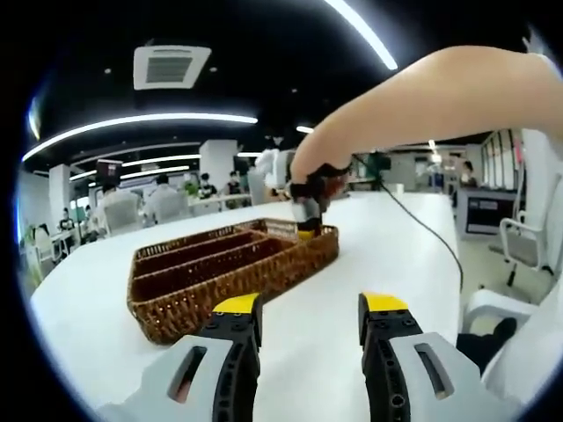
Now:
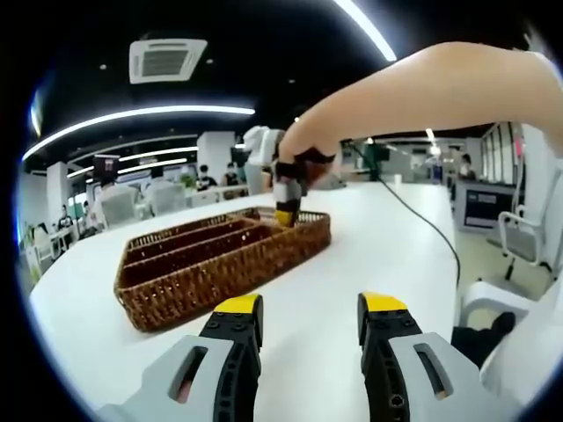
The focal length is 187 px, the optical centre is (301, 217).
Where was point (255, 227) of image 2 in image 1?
[265, 240]
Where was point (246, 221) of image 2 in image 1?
[255, 234]
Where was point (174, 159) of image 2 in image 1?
[176, 166]
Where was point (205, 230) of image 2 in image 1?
[214, 242]
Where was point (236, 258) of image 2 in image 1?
[251, 272]
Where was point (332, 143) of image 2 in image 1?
[342, 159]
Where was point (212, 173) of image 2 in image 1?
[213, 181]
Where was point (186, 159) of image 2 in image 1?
[188, 167]
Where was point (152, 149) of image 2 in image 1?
[155, 156]
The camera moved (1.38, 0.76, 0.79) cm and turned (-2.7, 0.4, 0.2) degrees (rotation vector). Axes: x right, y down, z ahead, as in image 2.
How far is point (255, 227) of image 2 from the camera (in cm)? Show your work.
In image 1: (265, 240)
Lens distortion: small
Without the rotation = (265, 240) rotated by (2.7, -0.4, -0.2) degrees = (264, 231)
Disparity in x = 264 − 255 = 9 px, too small to triangulate
Estimated depth ≈ 30.7 cm
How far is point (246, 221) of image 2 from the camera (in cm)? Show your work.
In image 1: (255, 234)
Lens distortion: small
Without the rotation = (255, 234) rotated by (2.7, -0.4, -0.2) degrees = (254, 225)
Disparity in x = 254 − 246 = 8 px, too small to triangulate
Estimated depth ≈ 35.6 cm
